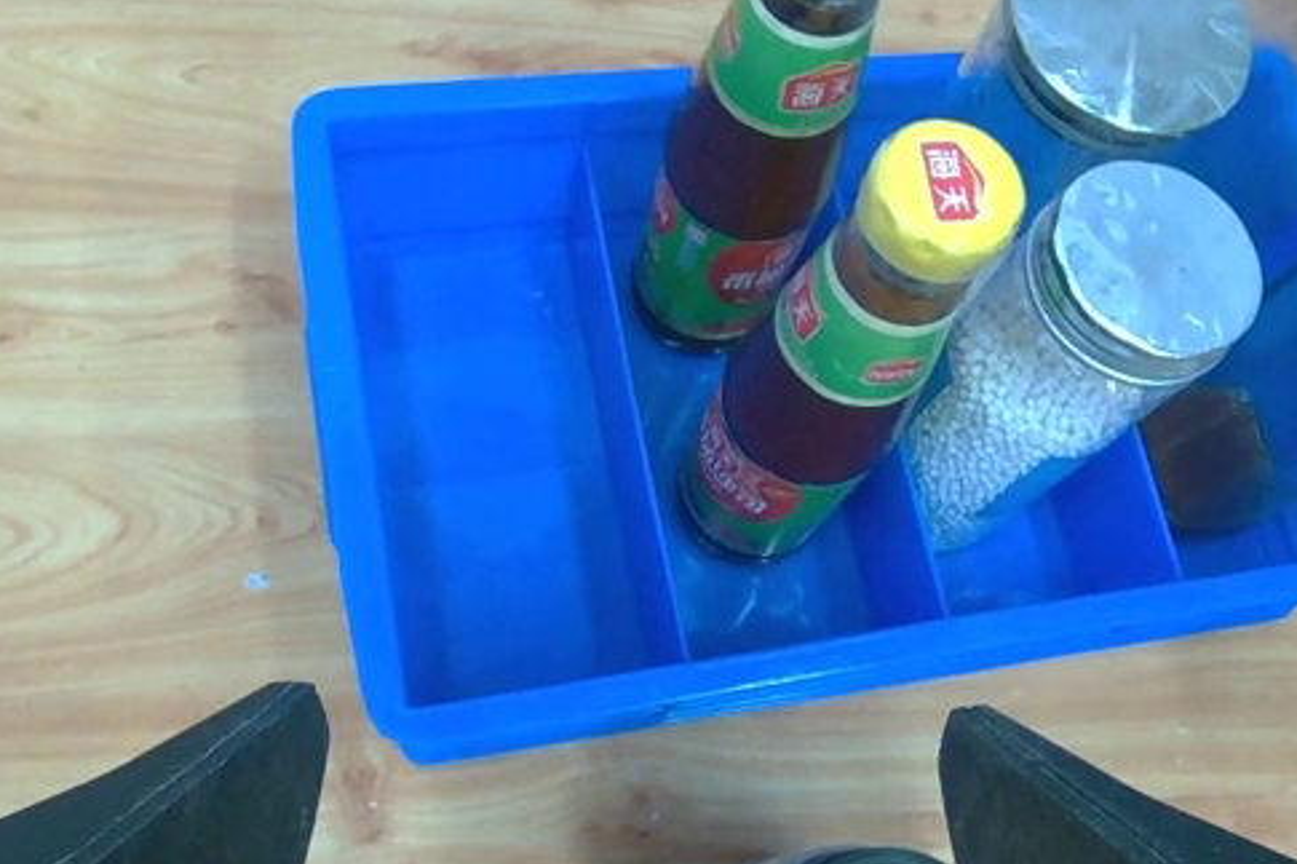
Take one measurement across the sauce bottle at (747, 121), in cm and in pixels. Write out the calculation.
True span ≈ 4.6 cm
Edge pixels: (682, 101), (840, 150)
Span in the image = √((840 - 682)² + (150 - 101)²) = 165 px
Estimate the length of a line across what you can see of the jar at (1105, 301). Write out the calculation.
True span ≈ 11.1 cm
Edge pixels: (908, 449), (1232, 208)
Span in the image = √((1232 - 908)² + (449 - 208)²) = 404 px
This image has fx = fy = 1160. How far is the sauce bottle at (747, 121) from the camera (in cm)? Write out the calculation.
Depth = focal length × true span / span in the image = 1160 × 4.6 / 165 = 32.3 cm
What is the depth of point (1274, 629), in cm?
43.8
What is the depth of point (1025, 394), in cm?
31.3
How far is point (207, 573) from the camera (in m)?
0.385
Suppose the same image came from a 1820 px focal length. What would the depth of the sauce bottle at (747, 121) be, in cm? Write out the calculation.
Depth = focal length × true span / span in the image = 1820 × 4.6 / 165 = 50.7 cm
